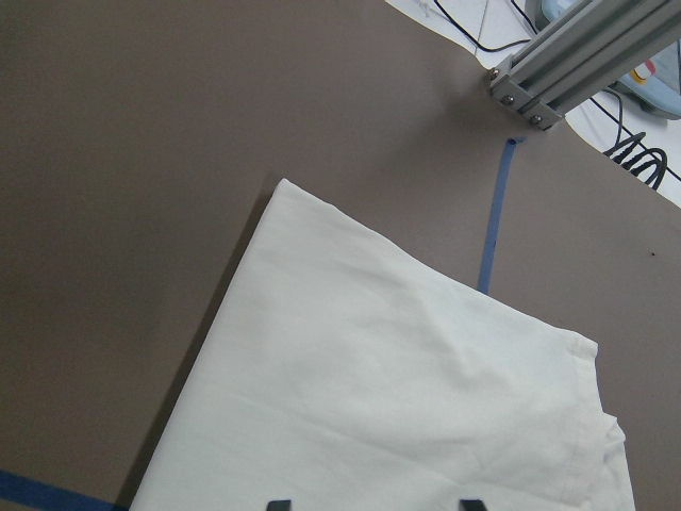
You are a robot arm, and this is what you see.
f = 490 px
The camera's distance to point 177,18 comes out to 318 millimeters.
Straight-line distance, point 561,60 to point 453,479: 315 millimeters.
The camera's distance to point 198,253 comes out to 276 millimeters.
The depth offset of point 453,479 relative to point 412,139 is -74 millimeters.
